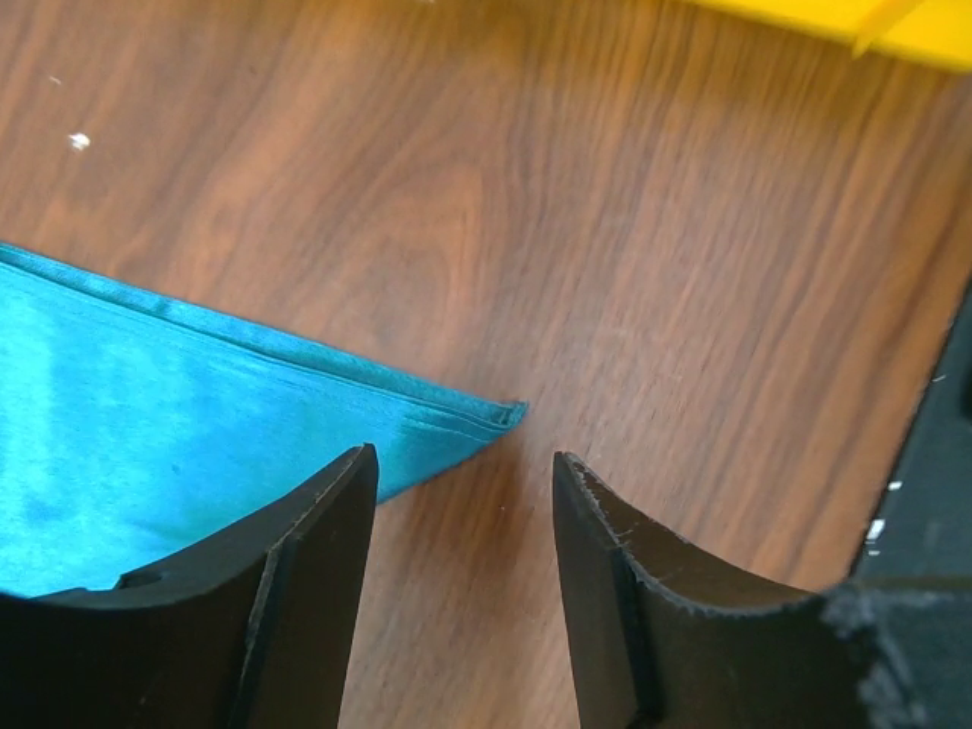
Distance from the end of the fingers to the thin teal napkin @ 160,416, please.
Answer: 10.3 centimetres
